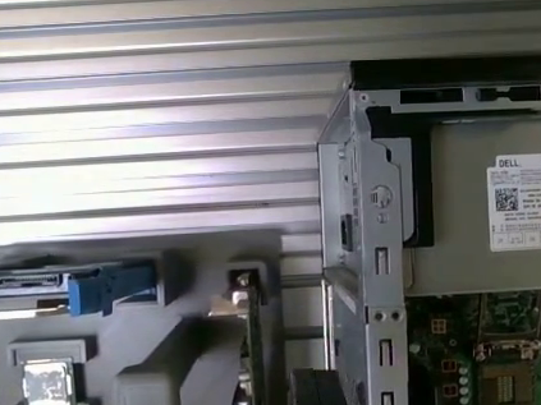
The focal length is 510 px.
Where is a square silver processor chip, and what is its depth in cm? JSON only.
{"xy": [45, 377], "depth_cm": 36.2}
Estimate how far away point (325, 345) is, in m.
0.374
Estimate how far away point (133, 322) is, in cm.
37.2
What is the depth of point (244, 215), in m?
0.379
